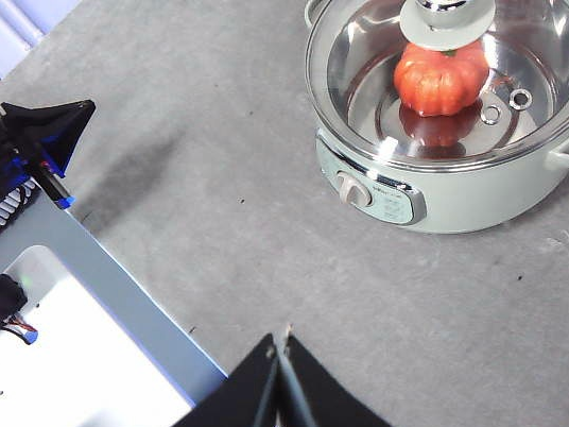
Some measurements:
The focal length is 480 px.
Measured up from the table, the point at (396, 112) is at 3.0 centimetres.
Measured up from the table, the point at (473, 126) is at 3.7 centimetres.
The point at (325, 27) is 12.3 centimetres above the table.
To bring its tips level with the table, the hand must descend 33.5 centimetres.
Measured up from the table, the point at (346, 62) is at 8.8 centimetres.
